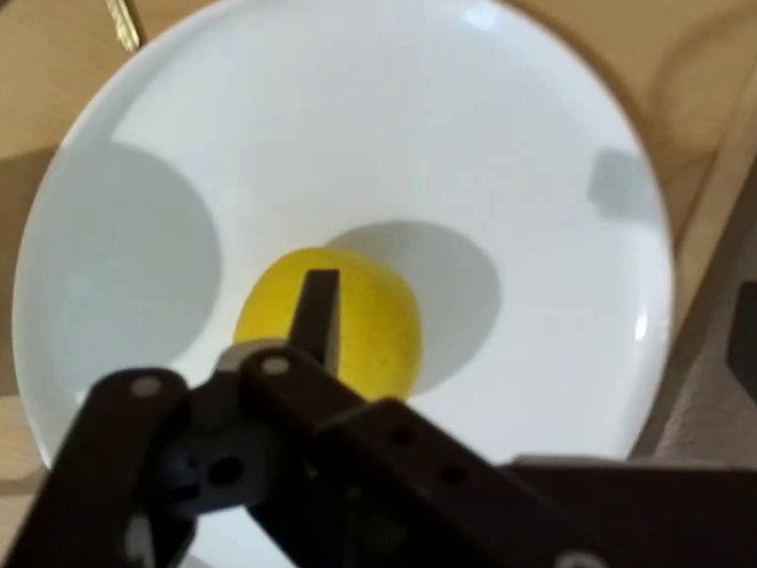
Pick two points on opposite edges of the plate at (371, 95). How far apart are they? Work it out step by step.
Real span ≈ 25.6 cm
Edge pixels: (27, 221), (664, 212)
Span in pixels = √((664 − 27)² + (221 − 212)²) = 637 px
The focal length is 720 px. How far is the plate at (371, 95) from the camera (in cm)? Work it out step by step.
Distance from the camera = focal length × real span ÷ span in pixels = 720 × 25.6 ÷ 637 = 28.9 cm
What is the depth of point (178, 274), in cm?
28.3
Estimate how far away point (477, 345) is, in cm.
31.5
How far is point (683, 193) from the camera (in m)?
0.328
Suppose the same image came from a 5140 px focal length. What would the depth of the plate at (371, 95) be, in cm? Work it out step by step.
Distance from the camera = focal length × real span ÷ span in pixels = 5140 × 25.6 ÷ 637 = 206.6 cm
